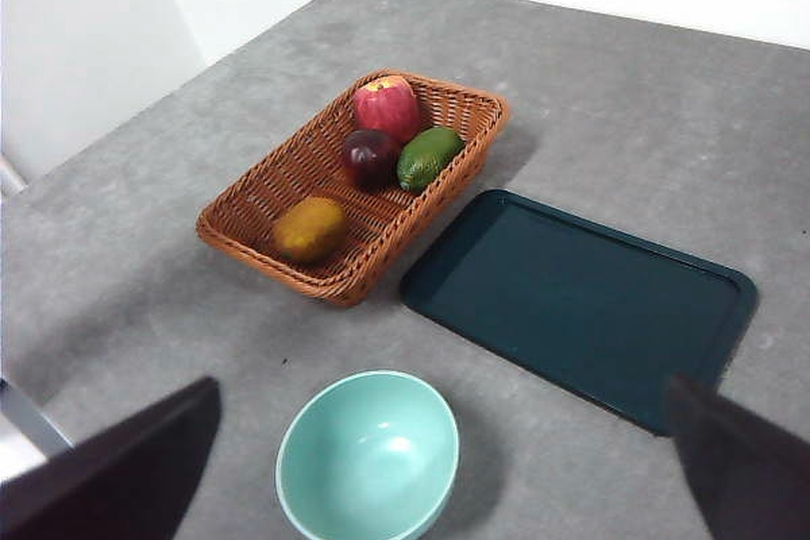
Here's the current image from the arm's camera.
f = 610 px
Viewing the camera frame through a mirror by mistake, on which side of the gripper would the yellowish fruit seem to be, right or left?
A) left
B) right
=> B
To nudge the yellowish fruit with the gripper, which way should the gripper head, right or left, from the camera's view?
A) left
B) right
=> A
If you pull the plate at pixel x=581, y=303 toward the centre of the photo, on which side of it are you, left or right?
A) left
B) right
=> A
